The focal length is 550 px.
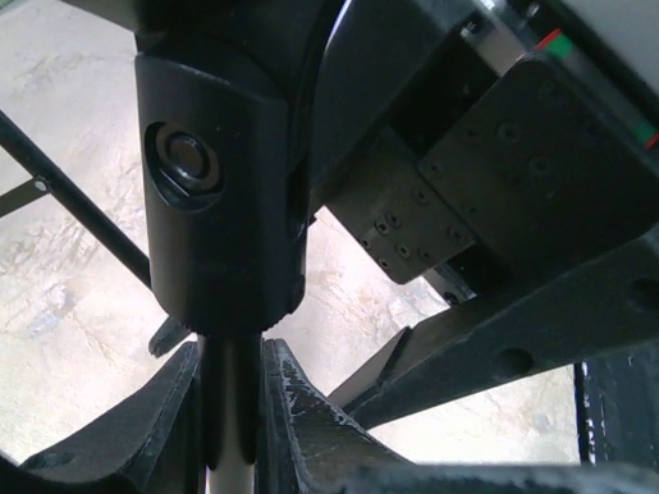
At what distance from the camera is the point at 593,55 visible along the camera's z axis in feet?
0.379

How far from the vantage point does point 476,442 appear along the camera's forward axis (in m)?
0.352

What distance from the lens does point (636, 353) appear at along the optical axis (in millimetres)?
417

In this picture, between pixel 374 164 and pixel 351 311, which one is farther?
pixel 351 311

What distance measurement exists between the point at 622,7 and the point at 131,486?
11.7cm

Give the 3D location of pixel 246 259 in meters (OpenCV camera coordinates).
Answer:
(-0.013, 0.002, 0.082)

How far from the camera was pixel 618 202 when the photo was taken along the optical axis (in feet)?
0.381

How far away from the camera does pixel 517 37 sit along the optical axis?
4.57 inches

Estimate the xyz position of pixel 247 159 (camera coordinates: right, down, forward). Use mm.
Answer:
(-12, -12, 76)

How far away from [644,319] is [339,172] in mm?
74

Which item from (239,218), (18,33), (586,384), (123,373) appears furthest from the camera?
(18,33)

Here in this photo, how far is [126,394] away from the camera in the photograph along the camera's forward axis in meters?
0.328

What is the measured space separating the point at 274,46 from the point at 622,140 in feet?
0.242

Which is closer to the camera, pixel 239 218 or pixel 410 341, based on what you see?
pixel 239 218

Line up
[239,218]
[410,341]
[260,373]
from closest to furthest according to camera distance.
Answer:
[239,218]
[260,373]
[410,341]

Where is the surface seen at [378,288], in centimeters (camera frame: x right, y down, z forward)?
(3.5, 3.2, 42.3)

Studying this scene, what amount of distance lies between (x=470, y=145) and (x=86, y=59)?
56.1 cm

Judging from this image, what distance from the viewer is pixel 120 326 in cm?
35.9

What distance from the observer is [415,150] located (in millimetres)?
145

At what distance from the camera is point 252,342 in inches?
3.78

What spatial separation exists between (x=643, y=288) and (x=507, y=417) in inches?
11.10

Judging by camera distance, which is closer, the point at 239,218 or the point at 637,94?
the point at 239,218

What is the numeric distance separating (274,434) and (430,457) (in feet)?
0.915
